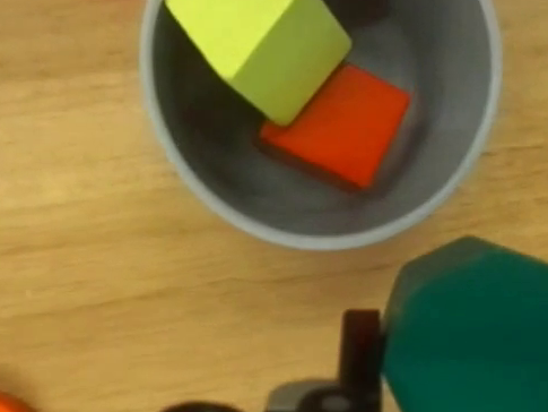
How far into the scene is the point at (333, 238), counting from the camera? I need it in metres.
0.195 m
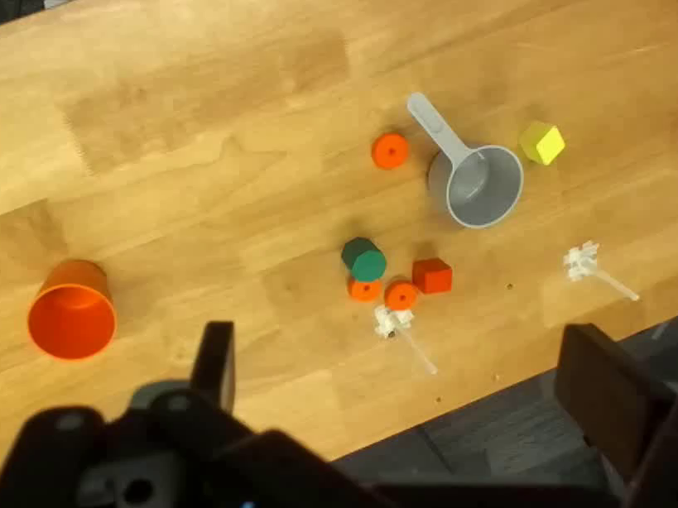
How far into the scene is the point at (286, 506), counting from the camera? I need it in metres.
0.080 m
